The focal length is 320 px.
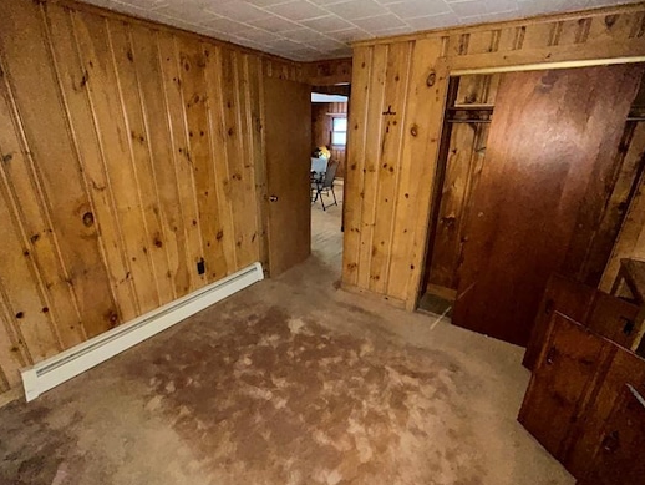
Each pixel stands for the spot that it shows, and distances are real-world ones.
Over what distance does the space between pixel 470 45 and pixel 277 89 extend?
1.71m

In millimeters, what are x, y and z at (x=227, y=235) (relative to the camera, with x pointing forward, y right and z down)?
(3067, -929, -67)

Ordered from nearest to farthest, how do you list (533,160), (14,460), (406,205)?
1. (14,460)
2. (533,160)
3. (406,205)

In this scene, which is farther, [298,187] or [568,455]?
[298,187]

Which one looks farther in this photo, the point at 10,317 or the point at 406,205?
the point at 406,205

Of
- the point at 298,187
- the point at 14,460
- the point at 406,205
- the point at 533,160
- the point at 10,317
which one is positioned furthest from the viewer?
the point at 298,187

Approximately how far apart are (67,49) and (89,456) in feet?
7.33

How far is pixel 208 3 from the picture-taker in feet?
5.96

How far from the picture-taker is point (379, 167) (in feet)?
9.23

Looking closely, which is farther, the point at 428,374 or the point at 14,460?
the point at 428,374

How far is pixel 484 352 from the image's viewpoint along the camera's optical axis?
2435mm

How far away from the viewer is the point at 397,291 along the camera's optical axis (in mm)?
3028

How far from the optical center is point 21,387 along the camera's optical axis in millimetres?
1892

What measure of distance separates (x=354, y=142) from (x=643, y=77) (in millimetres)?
1906

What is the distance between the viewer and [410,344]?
250cm

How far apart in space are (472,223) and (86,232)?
9.12 feet

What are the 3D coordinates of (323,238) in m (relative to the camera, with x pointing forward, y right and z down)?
(4.86, 0.00, -0.05)

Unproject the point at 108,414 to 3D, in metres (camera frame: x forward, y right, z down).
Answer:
(1.80, -1.25, 1.01)

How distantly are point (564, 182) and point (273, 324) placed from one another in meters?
2.37

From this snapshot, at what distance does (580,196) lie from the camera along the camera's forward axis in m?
2.11

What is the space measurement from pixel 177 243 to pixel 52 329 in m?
0.99

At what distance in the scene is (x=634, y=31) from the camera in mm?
1826

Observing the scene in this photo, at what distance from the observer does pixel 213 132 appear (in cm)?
274
